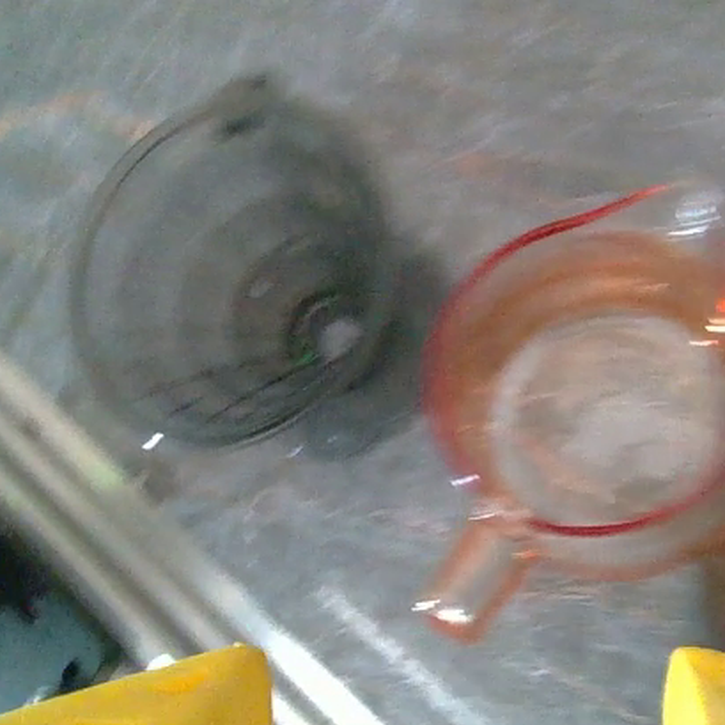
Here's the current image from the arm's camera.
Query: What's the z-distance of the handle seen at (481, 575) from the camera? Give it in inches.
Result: 9.6 in
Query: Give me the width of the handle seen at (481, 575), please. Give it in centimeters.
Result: 2.5 cm
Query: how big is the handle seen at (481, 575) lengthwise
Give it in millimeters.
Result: 40 mm
